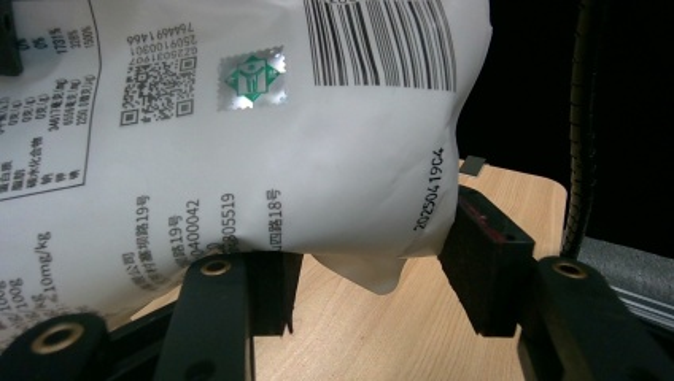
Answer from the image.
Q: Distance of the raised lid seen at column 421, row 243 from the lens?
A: can't see any raised lid
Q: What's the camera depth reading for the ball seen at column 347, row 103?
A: not in this picture
Q: Point to a barcode.
A: column 383, row 45
